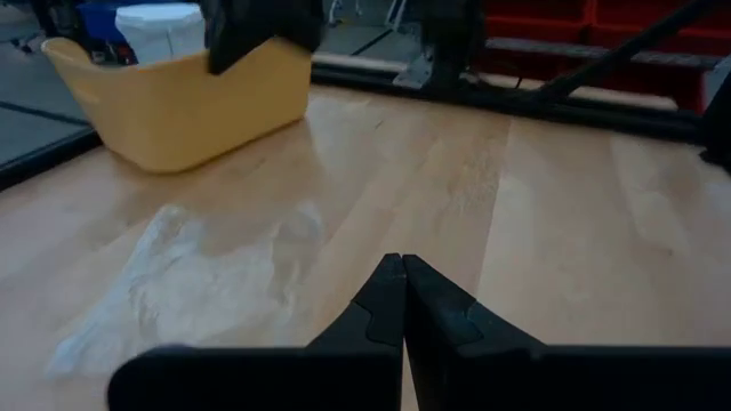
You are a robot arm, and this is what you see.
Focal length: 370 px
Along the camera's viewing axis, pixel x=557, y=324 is 26 centimetres out.
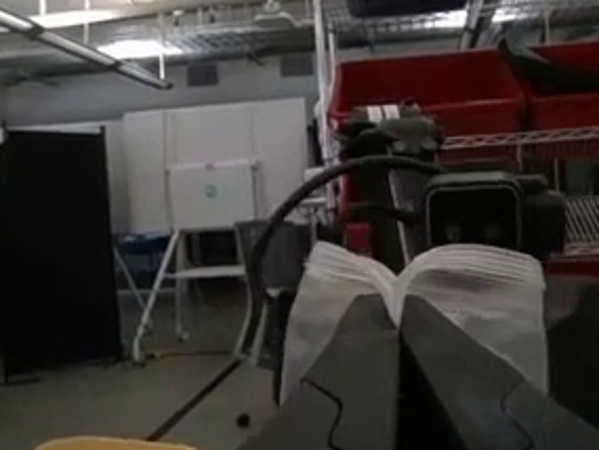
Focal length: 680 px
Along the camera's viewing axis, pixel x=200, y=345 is 496 centimetres out.
